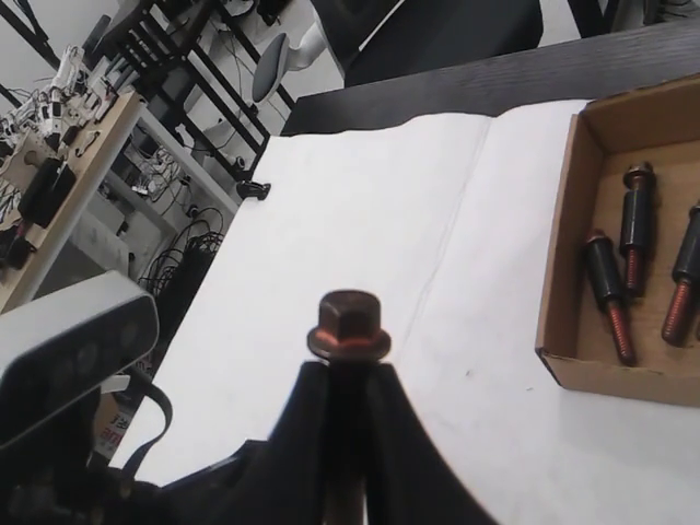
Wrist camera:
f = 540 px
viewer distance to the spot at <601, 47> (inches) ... 17.8
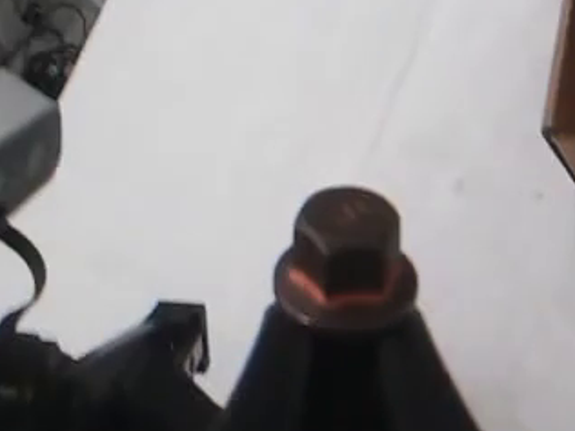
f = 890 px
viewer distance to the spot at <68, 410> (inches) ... 9.3
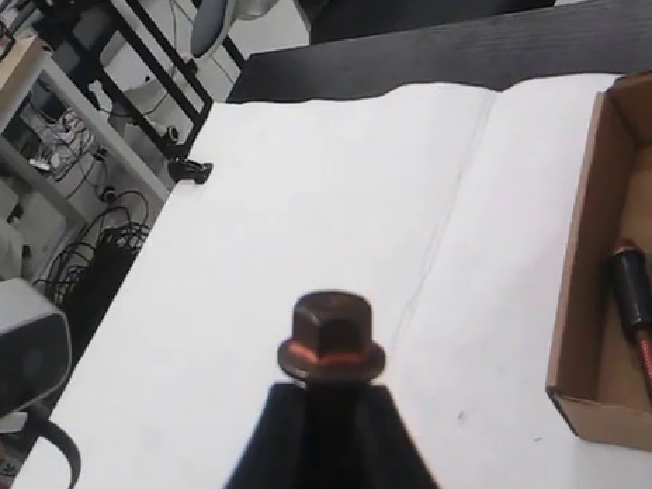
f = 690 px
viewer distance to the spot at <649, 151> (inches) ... 14.6
